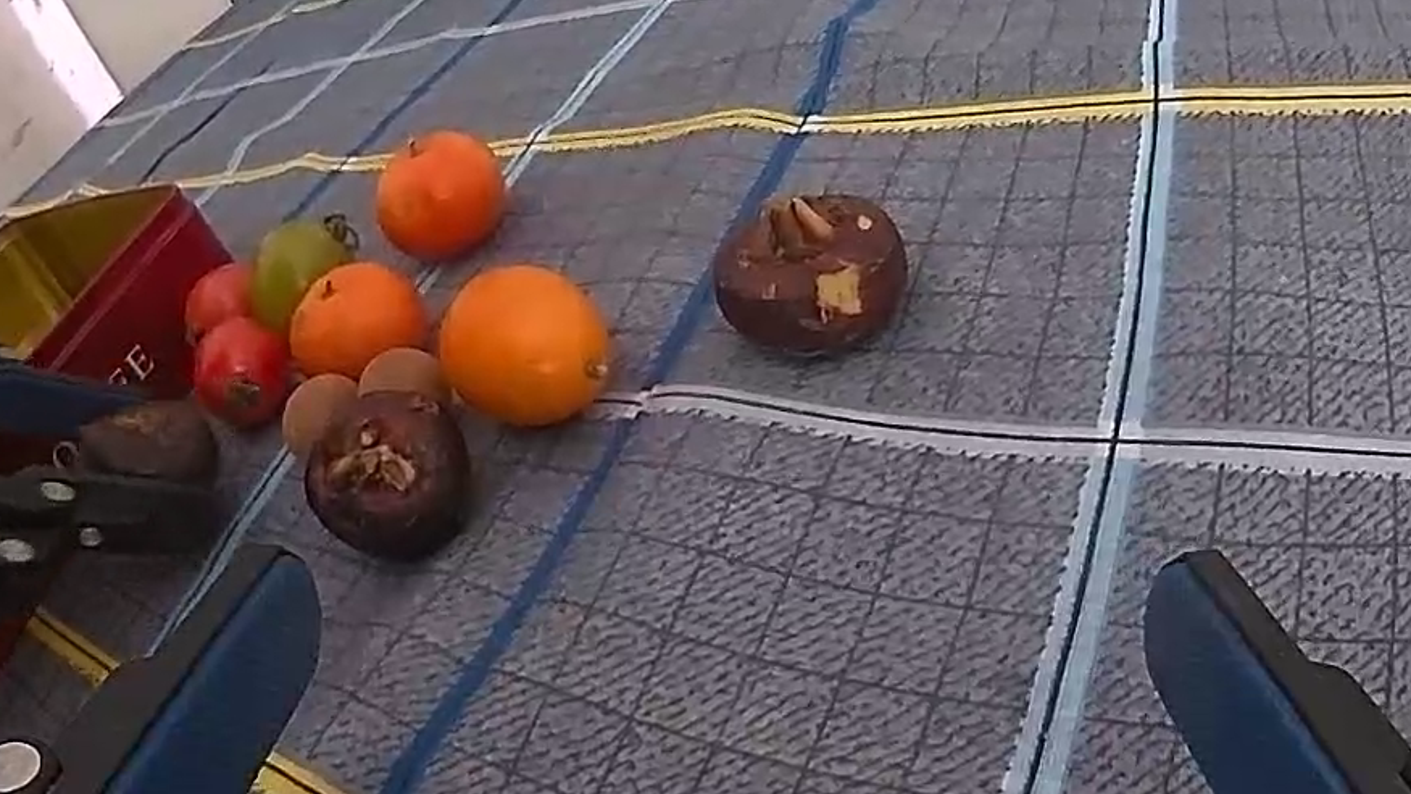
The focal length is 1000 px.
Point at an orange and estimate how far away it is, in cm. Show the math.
Location: (523, 339)
Opposite edges: (524, 265), (524, 425)
Apparent span = 425 - 265 = 160 px
Actual span: about 3.5 cm
Distance from the camera = focal length * actual span / apparent span = 1000 * 3.5 / 160 = 21.9 cm
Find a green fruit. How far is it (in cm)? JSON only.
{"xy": [299, 252], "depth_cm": 27.4}
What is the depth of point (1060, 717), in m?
0.134
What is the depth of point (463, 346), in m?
0.216
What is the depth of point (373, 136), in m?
0.406
